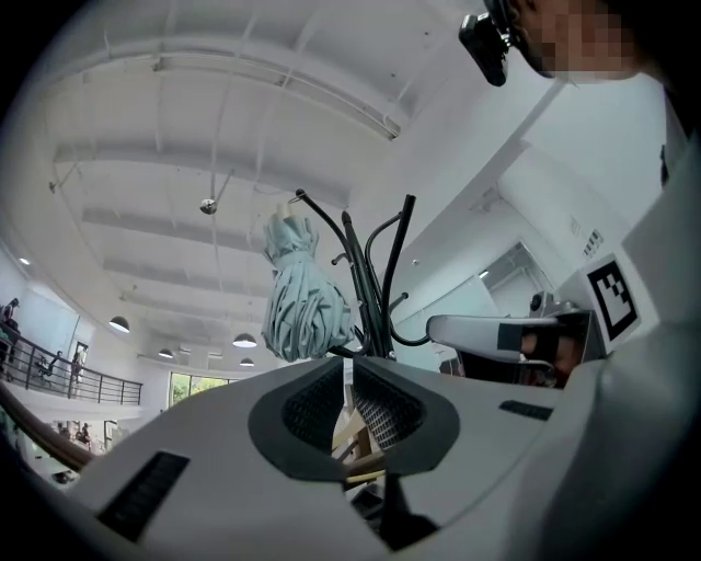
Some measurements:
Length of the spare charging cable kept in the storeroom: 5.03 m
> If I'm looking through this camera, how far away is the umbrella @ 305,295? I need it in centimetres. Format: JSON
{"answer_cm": 18}
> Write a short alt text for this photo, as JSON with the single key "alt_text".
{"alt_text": "Fisheye view past a dark gripper towards a black stand in a bright, high-ceilinged white interior"}
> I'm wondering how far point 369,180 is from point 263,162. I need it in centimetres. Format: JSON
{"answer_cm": 139}
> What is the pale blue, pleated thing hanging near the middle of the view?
It is a folded umbrella.
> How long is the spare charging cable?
5.03 m
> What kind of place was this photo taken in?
It was taken indoors, in a large white room with a high ceiling and a railed upper level.
